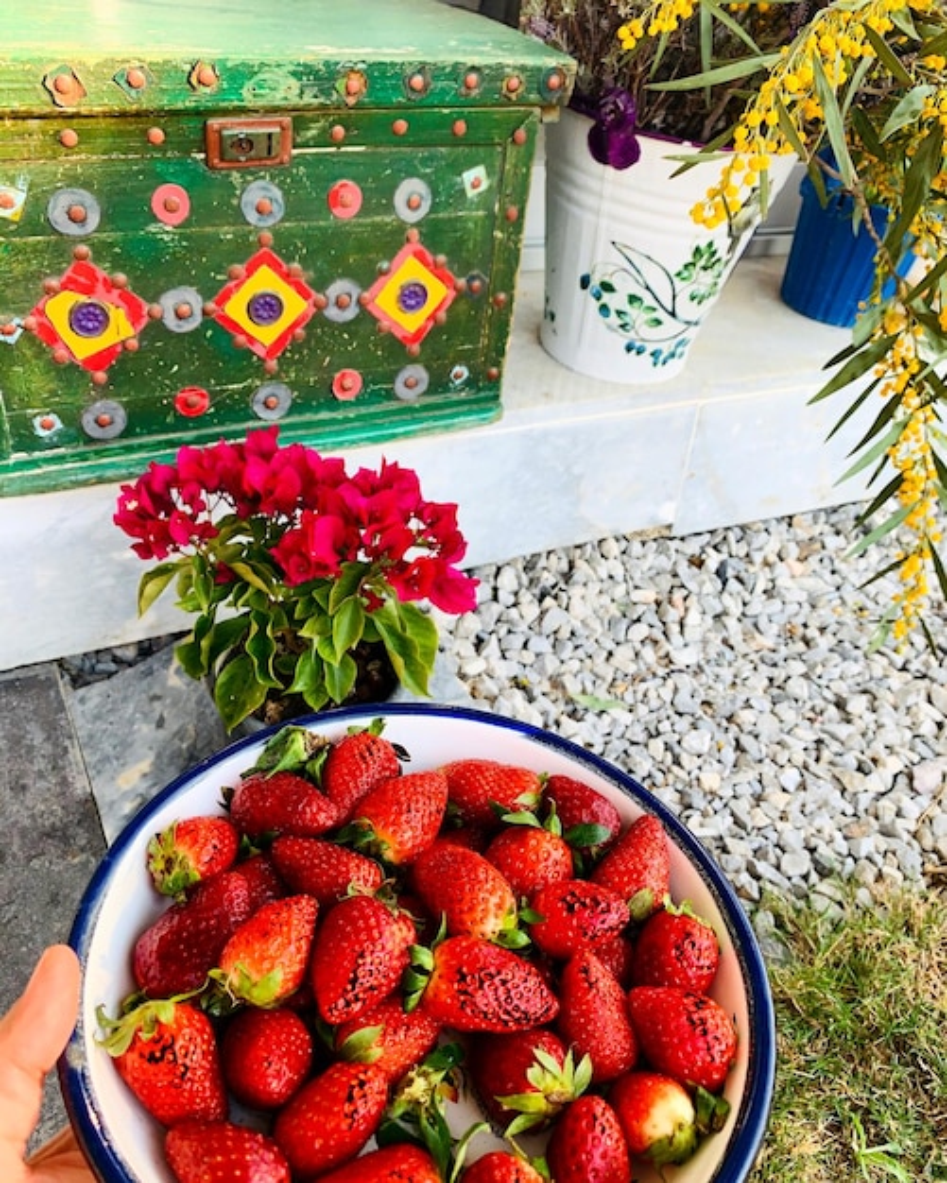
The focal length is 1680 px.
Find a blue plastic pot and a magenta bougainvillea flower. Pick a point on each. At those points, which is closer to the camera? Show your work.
Blue plastic pot: at (832, 257), depth ≈ 164.4 cm
Magenta bougainvillea flower: at (295, 567), depth ≈ 110.1 cm
Compare the depths: 110.1 < 164.4
Closer to the camera: magenta bougainvillea flower
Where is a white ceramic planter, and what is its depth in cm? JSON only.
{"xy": [632, 256], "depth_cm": 142.2}
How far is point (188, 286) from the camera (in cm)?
121.3
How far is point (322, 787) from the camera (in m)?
1.028
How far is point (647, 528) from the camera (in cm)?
162.6
